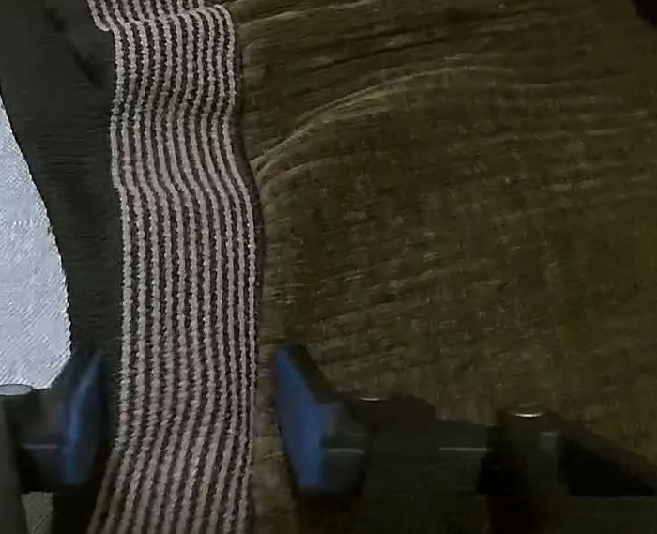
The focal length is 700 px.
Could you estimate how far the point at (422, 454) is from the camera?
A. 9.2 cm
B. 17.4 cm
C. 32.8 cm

A

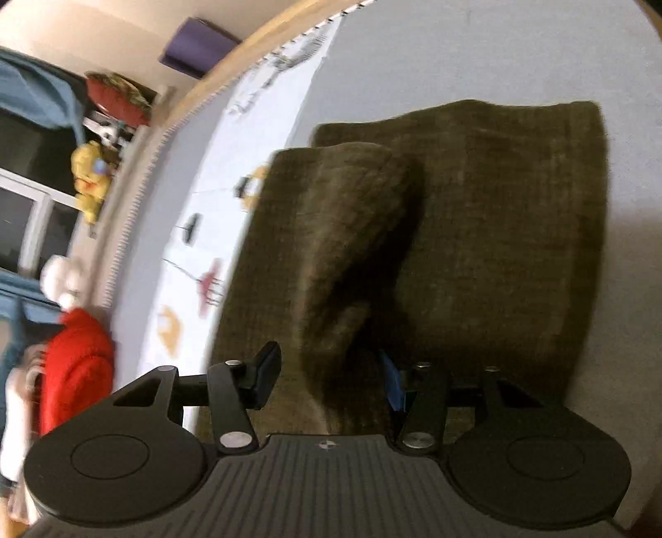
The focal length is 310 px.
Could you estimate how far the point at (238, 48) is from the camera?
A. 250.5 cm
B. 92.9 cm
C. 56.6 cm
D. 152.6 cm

C

